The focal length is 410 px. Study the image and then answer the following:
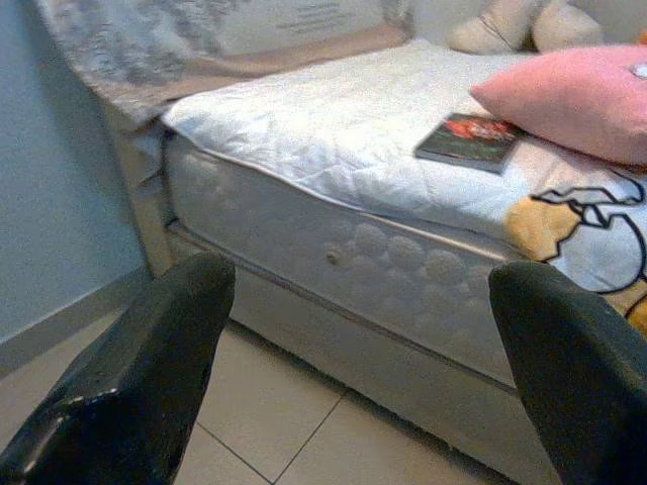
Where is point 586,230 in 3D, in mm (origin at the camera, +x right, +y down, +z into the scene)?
(320, -16, 504)

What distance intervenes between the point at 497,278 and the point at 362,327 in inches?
28.64

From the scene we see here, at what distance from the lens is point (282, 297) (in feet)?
3.024

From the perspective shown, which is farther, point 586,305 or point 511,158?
point 511,158

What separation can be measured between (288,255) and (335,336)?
20.0cm

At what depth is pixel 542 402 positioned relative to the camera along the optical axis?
79 mm

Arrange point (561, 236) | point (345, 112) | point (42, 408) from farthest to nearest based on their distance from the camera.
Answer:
1. point (345, 112)
2. point (561, 236)
3. point (42, 408)

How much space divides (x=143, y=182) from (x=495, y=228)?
0.857m

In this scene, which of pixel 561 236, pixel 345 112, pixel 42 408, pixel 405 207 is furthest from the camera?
pixel 345 112

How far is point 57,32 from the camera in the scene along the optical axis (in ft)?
2.705

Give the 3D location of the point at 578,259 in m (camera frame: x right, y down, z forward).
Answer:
(0.309, 0.019, 0.503)

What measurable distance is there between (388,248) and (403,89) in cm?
51.5

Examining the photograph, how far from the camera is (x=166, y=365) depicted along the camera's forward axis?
6.6cm

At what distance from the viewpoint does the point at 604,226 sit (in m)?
0.499

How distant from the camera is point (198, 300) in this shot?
0.081 m

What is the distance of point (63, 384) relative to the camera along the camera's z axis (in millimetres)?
59

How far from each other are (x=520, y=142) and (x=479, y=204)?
0.173m

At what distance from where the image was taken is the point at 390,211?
66.3 centimetres

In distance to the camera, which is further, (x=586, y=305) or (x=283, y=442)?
(x=283, y=442)

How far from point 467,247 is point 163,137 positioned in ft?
2.464

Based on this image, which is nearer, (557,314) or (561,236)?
(557,314)

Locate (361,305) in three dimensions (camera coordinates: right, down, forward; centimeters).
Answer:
(6.5, 11.7, 77.7)

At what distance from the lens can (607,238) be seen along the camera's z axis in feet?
1.618
